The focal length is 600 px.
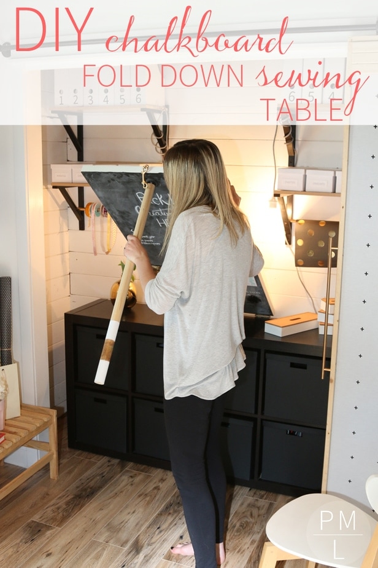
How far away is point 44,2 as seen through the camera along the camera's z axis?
238cm

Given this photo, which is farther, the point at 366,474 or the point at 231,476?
the point at 231,476

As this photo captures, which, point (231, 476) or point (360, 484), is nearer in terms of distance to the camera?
point (360, 484)

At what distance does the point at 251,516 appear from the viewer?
8.38ft

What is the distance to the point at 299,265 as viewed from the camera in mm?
2826

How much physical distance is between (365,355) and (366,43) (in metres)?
1.02

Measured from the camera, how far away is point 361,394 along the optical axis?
2.11 metres

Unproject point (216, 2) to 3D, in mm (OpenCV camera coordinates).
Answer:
(98, -985, 2102)

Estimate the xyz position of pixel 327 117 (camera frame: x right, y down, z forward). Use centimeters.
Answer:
(58, -69, 249)

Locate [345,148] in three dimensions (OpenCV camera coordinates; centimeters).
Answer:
(51, -44, 196)

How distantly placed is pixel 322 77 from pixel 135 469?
77.5 inches

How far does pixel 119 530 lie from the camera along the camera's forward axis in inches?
95.8

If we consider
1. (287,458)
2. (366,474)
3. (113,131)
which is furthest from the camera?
(113,131)

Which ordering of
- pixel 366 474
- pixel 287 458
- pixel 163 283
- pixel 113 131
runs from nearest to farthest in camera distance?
pixel 163 283 < pixel 366 474 < pixel 287 458 < pixel 113 131

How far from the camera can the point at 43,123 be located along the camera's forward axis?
319cm

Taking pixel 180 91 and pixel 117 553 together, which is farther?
pixel 180 91

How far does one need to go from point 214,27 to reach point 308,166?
0.87m

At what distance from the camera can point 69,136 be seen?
3203mm

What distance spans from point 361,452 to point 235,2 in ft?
5.39

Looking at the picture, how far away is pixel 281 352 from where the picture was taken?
2.62 meters

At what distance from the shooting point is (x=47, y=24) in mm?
2396

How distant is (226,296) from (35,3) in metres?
1.46

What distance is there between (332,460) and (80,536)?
104 cm
